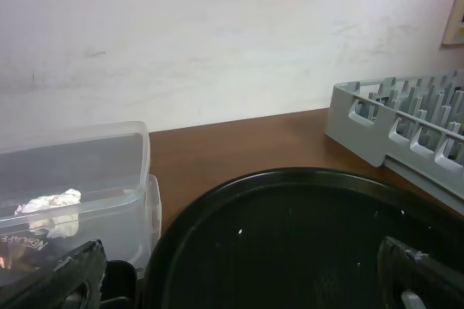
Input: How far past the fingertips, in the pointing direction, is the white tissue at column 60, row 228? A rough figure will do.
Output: about 0.11 m
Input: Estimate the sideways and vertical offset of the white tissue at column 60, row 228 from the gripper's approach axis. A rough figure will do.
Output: left by 0.15 m; down by 0.08 m
